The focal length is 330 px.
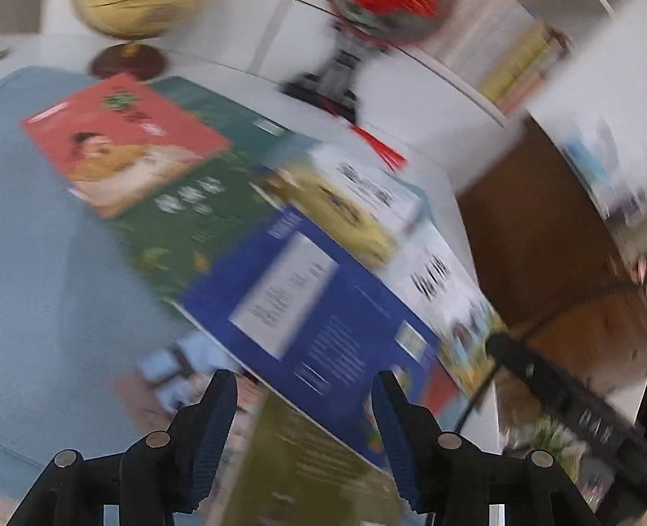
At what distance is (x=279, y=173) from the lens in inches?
14.94

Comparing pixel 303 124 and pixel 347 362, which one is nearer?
pixel 347 362

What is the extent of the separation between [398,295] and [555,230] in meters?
0.322

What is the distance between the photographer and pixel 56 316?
0.191 metres

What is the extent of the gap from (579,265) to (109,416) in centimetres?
58.1

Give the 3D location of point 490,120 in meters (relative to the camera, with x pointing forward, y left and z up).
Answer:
(0.559, -0.341, 0.293)

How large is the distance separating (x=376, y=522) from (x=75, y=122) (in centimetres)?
52.2

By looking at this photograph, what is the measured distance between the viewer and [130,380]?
0.196 meters

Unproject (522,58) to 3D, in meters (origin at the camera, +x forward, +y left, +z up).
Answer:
(0.466, -0.400, 0.415)

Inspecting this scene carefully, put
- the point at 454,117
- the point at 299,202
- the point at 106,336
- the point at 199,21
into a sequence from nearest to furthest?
the point at 106,336, the point at 299,202, the point at 199,21, the point at 454,117

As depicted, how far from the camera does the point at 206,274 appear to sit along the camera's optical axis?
0.267 m

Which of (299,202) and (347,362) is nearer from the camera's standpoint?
(347,362)

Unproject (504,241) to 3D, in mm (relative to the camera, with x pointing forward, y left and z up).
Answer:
(546, -338, 46)

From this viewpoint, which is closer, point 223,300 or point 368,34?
point 223,300

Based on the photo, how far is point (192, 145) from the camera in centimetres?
33.0

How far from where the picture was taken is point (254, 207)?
0.329 meters

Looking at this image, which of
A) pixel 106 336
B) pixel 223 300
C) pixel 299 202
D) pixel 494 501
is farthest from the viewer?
pixel 299 202

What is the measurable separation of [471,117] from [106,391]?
70.4cm

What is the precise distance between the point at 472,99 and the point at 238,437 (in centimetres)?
65.4

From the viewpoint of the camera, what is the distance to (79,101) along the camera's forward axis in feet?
0.976

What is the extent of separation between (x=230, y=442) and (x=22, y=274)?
0.226 m

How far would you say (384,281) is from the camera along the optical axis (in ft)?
1.190

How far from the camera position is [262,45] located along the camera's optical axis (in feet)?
1.555
